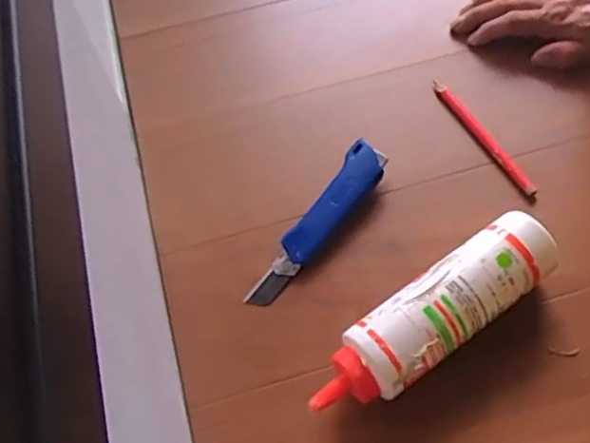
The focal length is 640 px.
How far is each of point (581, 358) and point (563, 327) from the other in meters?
0.03

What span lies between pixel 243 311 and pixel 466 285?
178mm

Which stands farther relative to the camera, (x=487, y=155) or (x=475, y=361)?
(x=487, y=155)

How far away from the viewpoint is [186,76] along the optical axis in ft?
2.18

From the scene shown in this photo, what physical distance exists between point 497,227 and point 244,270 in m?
0.21

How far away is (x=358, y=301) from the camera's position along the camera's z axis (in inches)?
20.05

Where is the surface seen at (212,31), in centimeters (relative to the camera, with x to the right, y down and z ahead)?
(-8.9, -20.5, 69.3)

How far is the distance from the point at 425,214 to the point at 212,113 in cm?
23.4

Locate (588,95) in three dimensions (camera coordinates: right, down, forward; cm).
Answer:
(27.9, -12.0, 59.6)

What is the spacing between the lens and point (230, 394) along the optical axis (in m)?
0.48

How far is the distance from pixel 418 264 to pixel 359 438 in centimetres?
14.7

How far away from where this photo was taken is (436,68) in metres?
0.63

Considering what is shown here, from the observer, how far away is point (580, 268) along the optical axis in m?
0.51

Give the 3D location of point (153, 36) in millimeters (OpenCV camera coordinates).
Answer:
(-152, -198, 690)

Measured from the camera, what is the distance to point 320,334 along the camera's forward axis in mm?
498

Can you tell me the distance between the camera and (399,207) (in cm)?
55.0

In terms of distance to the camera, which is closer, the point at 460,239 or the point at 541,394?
the point at 541,394

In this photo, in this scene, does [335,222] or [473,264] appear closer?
[473,264]

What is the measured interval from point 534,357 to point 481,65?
0.978ft

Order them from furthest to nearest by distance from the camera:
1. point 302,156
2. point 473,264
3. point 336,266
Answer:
point 302,156, point 336,266, point 473,264

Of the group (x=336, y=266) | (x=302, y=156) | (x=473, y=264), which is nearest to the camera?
(x=473, y=264)

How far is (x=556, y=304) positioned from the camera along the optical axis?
0.49 m

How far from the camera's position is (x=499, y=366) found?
0.47 meters
